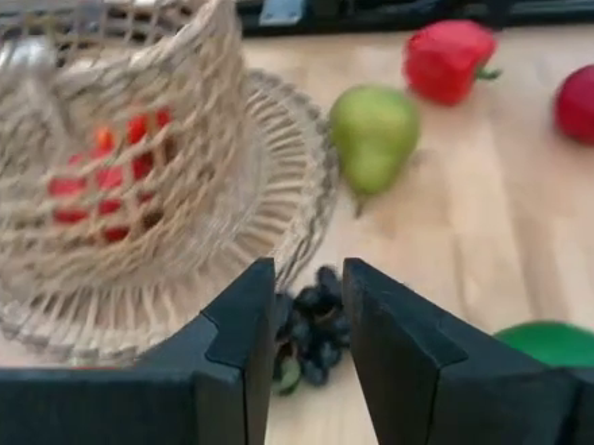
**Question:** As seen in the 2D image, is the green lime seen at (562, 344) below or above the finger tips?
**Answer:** Below.

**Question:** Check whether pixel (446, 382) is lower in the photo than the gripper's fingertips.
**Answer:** Yes.

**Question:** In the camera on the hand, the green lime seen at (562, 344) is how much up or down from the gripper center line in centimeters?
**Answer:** Down by 9.8 centimeters.

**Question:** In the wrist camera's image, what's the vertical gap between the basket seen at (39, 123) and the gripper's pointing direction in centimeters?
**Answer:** Up by 1.9 centimeters.

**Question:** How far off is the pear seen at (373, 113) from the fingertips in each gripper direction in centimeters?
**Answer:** Right by 7.7 centimeters, up by 0.4 centimeters, forward by 27.0 centimeters.

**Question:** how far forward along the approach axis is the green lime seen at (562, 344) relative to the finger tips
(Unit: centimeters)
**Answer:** 10.3 centimeters.

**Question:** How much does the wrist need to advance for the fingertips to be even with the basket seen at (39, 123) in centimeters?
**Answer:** 12.6 centimeters.

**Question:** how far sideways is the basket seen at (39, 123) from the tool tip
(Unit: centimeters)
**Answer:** Left by 12.6 centimeters.

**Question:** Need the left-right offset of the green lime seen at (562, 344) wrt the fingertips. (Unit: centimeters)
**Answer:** Right by 15.3 centimeters.

